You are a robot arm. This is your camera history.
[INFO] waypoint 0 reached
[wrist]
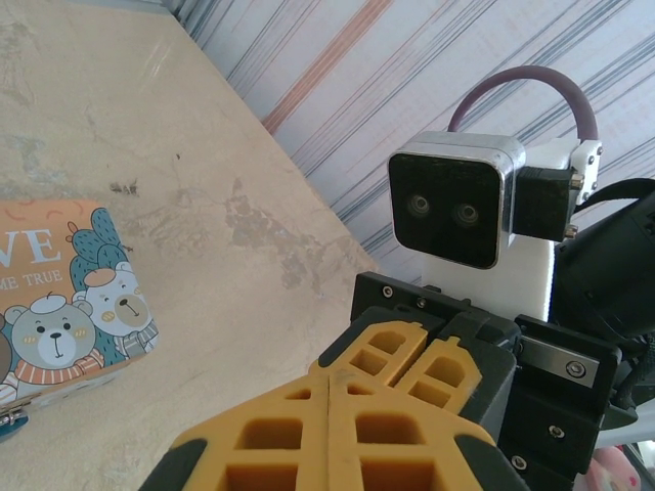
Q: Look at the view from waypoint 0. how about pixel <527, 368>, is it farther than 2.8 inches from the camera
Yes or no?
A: Yes
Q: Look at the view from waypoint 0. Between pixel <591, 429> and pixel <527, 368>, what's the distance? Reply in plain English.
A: My estimate is 1.0 inches.
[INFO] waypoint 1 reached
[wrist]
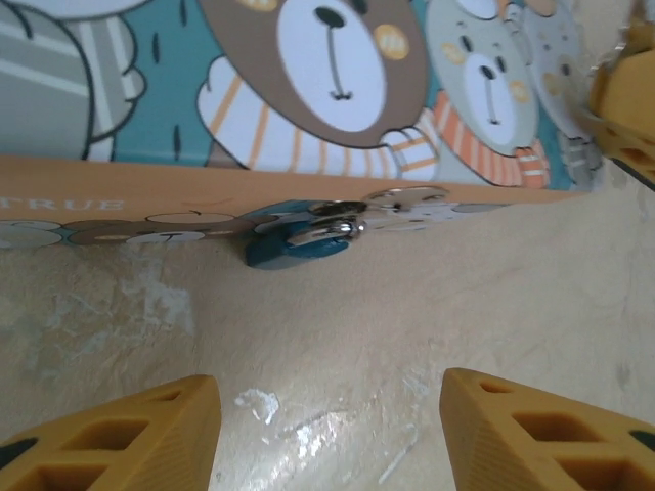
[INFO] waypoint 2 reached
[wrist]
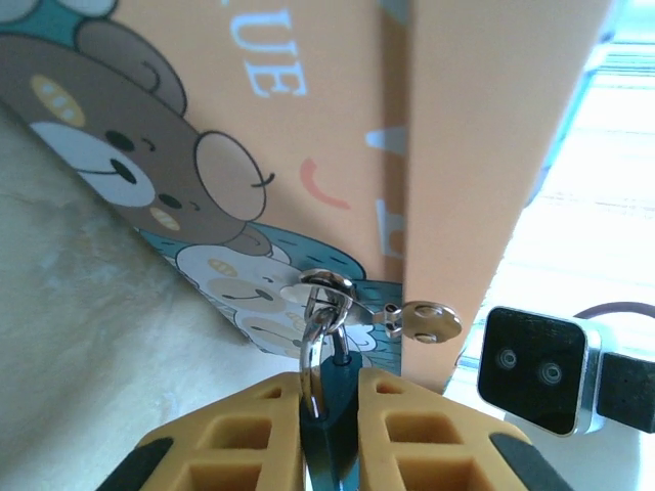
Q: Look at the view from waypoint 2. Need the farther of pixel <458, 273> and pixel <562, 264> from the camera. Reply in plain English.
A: The farther one is pixel <562, 264>.
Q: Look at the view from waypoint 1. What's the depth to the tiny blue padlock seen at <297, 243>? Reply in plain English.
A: Looks like 4.4 inches.
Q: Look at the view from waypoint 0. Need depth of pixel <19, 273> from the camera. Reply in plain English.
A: Roughly 9.7 inches from the viewpoint.
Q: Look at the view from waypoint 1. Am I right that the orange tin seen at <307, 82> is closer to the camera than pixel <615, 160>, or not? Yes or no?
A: Yes
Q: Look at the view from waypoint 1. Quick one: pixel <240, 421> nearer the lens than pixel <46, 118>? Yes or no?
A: No
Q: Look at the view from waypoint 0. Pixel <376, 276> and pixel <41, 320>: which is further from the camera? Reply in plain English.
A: Farther: pixel <41, 320>
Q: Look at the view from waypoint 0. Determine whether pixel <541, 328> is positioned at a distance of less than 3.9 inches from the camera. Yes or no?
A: No
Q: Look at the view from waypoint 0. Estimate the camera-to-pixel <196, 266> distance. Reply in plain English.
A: It's 17.2 inches away.
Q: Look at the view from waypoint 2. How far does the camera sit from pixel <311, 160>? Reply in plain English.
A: Estimated at 2.0 inches.
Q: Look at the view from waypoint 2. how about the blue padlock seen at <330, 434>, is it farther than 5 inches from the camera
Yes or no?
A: No
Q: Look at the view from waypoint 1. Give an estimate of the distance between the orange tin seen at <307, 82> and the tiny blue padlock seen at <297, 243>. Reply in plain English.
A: 2.1 inches
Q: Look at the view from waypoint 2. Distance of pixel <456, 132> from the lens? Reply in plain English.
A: Somewhere near 1.6 inches.
